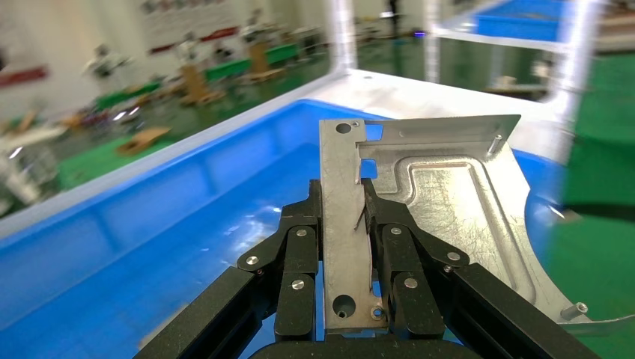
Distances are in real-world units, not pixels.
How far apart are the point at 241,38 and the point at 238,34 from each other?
2.04 inches

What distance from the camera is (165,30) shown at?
3.05m

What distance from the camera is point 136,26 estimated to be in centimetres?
292.1

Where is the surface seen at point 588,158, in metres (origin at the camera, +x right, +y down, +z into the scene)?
(0.886, -0.083, 1.056)

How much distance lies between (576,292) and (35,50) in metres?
3.62

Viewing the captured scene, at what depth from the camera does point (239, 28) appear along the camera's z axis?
3.40 metres

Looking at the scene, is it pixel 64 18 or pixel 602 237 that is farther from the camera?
pixel 64 18

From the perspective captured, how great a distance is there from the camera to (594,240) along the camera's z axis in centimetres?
65.7

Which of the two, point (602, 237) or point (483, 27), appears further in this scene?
point (483, 27)

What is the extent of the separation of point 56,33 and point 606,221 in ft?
11.89

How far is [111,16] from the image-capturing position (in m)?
2.80

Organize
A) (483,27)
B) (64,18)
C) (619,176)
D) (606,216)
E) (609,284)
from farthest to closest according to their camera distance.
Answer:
(64,18), (483,27), (619,176), (606,216), (609,284)

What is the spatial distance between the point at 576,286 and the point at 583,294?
0.02 metres

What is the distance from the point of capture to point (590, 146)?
3.585 feet

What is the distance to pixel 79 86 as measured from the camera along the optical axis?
110.19 inches

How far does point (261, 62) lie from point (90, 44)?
1.46 meters

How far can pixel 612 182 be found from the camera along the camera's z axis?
947mm

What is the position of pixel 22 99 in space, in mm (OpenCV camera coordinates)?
(-2400, -686, 2617)

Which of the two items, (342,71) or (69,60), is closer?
(342,71)

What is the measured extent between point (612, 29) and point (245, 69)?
8.511 feet

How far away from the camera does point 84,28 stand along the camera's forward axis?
2727mm

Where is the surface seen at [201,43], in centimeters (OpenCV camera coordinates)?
(-116.6, -140.2, 324.2)

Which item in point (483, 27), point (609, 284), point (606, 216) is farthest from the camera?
point (483, 27)
